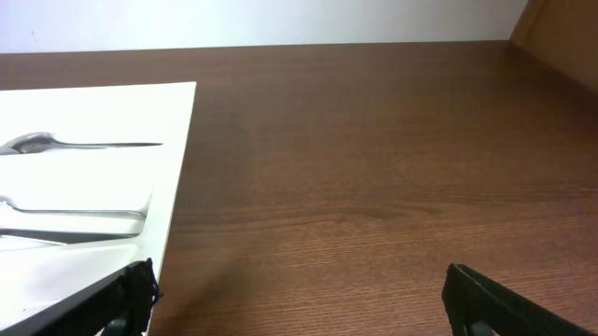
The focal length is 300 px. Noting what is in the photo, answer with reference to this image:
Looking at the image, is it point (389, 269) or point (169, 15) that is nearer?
point (389, 269)

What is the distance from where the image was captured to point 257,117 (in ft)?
1.323

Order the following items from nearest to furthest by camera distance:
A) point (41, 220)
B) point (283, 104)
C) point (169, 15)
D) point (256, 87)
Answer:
1. point (41, 220)
2. point (283, 104)
3. point (256, 87)
4. point (169, 15)

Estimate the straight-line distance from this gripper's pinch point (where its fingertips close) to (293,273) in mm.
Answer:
158

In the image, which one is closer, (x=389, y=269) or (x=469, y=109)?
(x=389, y=269)

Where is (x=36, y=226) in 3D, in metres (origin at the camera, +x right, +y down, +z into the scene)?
(-0.230, 0.053, 0.266)

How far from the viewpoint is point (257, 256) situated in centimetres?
25.4

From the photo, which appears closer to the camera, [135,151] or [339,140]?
[135,151]

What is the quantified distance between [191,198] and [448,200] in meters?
0.258

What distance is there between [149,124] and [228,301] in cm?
24.2

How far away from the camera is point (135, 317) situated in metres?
0.084

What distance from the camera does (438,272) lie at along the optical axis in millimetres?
249

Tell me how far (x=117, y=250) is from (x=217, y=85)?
0.316 m

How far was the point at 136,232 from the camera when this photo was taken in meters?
0.265

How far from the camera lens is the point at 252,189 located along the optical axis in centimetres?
31.0

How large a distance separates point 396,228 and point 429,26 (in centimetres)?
50.1

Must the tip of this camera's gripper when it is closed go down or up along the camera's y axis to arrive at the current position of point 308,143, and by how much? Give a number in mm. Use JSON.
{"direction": "up", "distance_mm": 63}

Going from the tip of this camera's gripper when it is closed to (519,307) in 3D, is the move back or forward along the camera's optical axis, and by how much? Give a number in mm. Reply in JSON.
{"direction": "back", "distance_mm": 30}

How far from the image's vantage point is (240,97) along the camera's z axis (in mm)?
438

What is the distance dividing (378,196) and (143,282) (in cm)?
25.4

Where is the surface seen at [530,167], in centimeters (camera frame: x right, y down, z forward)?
(27.2, 0.1, 34.9)

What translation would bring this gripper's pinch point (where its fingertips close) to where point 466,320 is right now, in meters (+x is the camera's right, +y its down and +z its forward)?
(0.047, 0.007, -0.012)

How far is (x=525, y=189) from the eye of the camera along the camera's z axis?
323 mm

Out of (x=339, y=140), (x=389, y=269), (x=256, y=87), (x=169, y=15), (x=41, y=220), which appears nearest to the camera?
(x=389, y=269)

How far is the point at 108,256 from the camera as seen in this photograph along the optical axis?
0.673 feet

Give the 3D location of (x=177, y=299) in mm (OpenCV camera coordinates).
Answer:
(-89, 99, 226)

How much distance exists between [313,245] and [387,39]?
50.7cm
